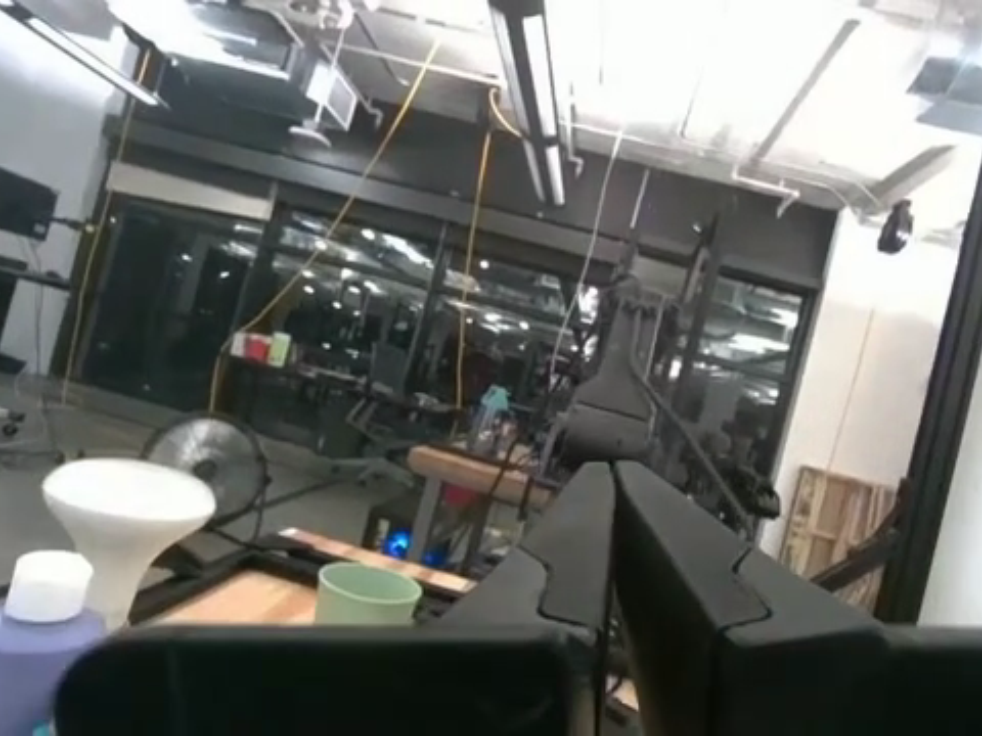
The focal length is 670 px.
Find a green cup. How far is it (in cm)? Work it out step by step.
Position in the image: (348, 606)
Opposite edges: (318, 593), (420, 593)
Apparent size = 420 - 318 = 102 px
Actual size ≈ 8.0 cm
Distance = focal length × actual size / apparent size = 670 × 8.0 / 102 = 52.5 cm
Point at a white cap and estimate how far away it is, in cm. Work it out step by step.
Position in the image: (54, 573)
Opposite edges: (39, 621), (59, 551)
Apparent size = √((59 - 39)² + (621 - 551)²) = 73 px
Actual size ≈ 3.0 cm
Distance = focal length × actual size / apparent size = 670 × 3.0 / 73 = 27.5 cm
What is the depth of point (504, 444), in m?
2.29
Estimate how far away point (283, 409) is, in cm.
420.7
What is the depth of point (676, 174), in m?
4.75
